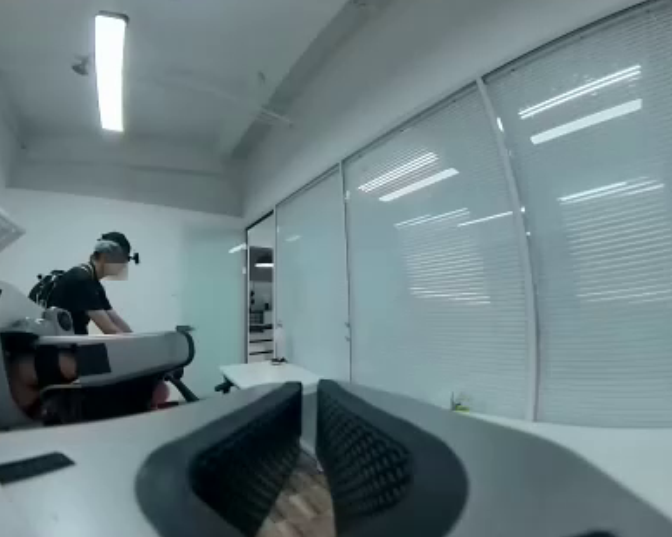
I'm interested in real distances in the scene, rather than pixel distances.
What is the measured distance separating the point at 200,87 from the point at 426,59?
194.9cm

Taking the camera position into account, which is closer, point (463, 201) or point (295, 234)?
point (463, 201)

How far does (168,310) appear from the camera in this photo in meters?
2.77

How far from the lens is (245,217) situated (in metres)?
3.46

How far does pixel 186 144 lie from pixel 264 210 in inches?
64.59

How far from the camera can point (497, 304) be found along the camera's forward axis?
3.638 feet

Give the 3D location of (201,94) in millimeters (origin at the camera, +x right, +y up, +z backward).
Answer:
(-1433, 1903, -2275)

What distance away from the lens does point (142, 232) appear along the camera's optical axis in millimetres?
2713

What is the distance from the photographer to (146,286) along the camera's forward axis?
265.8 cm

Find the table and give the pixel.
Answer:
[615, 461]

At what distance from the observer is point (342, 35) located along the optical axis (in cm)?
190.5

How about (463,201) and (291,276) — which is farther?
(291,276)

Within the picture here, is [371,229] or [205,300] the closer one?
[371,229]

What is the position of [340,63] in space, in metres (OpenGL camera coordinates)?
(0.082, 1.882, -2.018)

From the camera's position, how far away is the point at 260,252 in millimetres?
3577

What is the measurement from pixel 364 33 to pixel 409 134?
1.21m

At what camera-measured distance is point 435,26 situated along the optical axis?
128.5 cm

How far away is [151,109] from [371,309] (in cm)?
324.1
